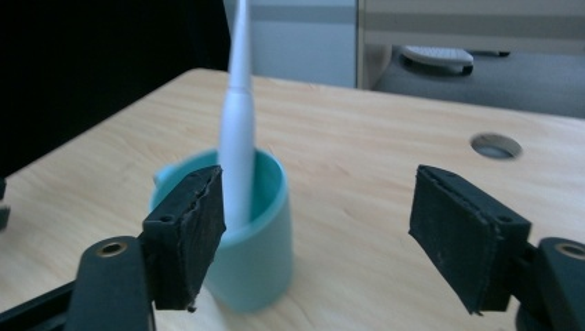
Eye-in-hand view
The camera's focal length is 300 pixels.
Quick one: depth of the spot at 326,309?
(A) 151 mm (B) 221 mm
=> B
Okay, the spot at 450,73 versus the spot at 362,229: which one's closer to the camera?
(A) the spot at 450,73 (B) the spot at 362,229
=> B
Looking at this photo, what's the depth of the spot at 431,94?
(A) 1560 mm (B) 1098 mm (C) 772 mm (D) 543 mm
=> A
I'd like to know which is nearer the camera: the spot at 276,127 or the spot at 47,258.
(A) the spot at 47,258 (B) the spot at 276,127
=> A
